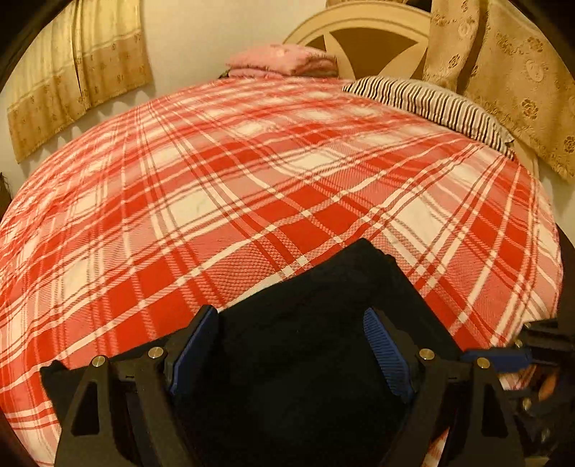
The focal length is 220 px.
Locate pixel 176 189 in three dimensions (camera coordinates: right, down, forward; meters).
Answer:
(-0.137, -0.071, 0.239)

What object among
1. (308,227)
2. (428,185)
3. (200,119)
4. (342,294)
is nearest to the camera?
(342,294)

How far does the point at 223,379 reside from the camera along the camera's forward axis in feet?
0.358

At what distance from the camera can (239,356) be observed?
0.382ft

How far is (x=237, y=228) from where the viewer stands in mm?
196

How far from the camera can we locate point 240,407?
99 mm

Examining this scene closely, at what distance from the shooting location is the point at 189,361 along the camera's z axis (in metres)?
0.075

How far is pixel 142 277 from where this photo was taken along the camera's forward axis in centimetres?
16.2

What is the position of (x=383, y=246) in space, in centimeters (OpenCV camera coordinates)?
(8.1, -0.1, 17.8)

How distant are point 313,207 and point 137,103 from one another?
220.4cm

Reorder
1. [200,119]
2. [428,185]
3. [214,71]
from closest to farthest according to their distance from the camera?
[428,185] < [200,119] < [214,71]

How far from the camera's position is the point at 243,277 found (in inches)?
6.34

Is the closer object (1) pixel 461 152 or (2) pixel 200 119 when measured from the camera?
(1) pixel 461 152

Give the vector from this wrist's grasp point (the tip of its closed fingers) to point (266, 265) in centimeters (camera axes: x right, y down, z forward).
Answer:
(-1.7, -2.1, 3.8)

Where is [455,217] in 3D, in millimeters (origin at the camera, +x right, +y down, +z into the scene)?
(177, -33, 186)

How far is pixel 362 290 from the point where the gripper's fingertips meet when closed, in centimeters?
5.2

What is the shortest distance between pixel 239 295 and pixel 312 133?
1.046 feet

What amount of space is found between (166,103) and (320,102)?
25.49 inches

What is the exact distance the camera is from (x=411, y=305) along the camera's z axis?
136 millimetres

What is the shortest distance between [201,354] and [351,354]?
85 mm

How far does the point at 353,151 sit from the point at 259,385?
1.029 feet

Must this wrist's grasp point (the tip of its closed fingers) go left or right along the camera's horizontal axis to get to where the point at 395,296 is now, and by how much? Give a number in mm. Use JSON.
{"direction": "right", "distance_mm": 76}

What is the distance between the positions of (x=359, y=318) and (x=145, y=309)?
159mm

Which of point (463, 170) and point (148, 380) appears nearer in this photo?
point (148, 380)

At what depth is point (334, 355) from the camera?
119 millimetres

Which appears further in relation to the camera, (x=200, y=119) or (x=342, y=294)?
(x=200, y=119)

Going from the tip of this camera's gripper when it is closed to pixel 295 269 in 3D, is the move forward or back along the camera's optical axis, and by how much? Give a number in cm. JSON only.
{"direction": "forward", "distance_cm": 3.6}
